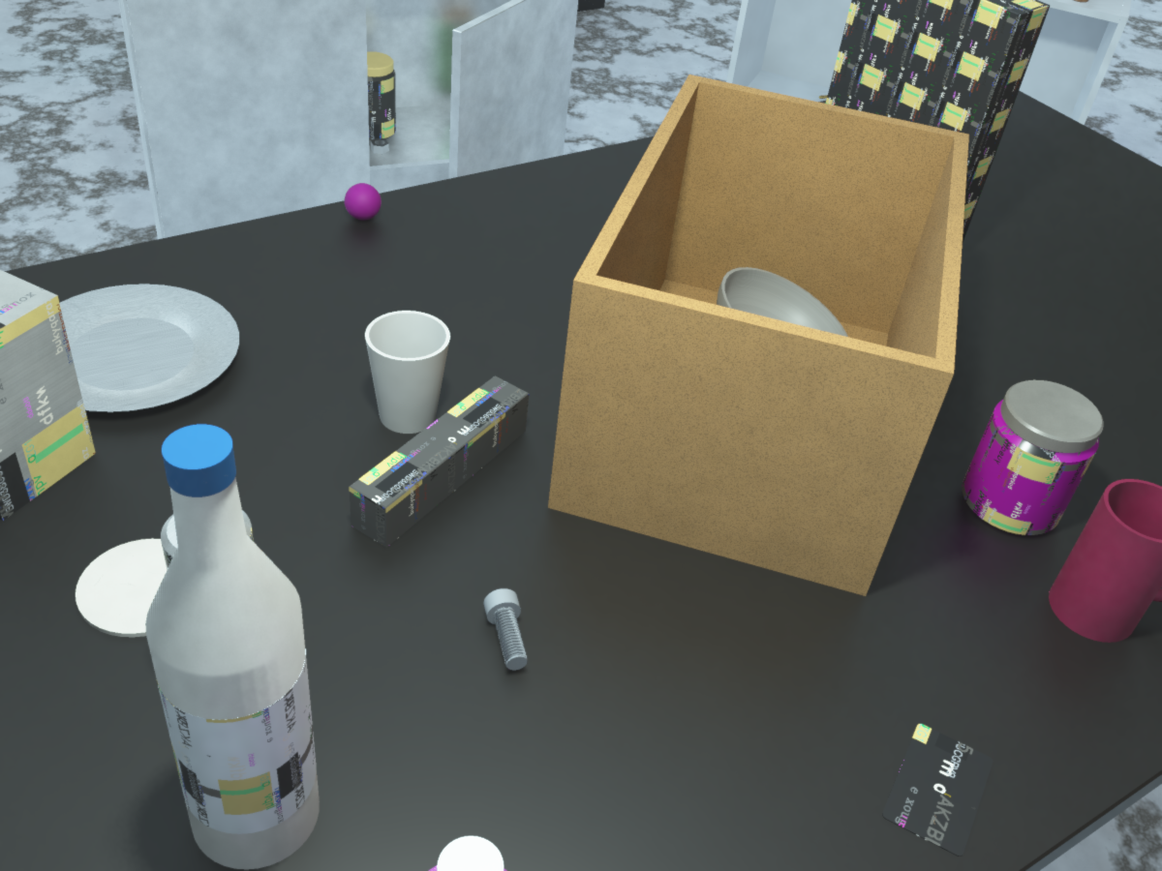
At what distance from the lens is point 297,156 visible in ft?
5.661

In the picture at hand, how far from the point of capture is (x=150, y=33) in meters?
1.533

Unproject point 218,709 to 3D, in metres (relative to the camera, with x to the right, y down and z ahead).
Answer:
(-0.181, 0.137, 0.570)

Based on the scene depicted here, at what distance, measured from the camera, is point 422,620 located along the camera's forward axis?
82.7cm

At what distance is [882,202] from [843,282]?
3.70 inches

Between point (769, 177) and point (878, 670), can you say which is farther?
point (769, 177)

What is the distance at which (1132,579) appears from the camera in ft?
2.727

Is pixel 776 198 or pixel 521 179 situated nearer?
pixel 776 198

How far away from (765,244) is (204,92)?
0.906 m

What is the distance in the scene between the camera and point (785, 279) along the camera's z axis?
1.108m

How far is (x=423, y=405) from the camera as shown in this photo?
95.8 centimetres

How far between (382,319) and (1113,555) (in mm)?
596

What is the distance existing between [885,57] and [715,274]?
28.5cm

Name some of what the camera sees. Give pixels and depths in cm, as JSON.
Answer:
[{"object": "bottle", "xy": [231, 668], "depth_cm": 55.3}, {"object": "plate", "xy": [146, 345], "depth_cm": 102.7}]

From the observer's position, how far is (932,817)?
745mm

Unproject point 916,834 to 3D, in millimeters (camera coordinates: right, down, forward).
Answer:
(216, 257, 734)

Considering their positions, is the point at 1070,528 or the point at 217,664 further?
the point at 1070,528

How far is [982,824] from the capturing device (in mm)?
746
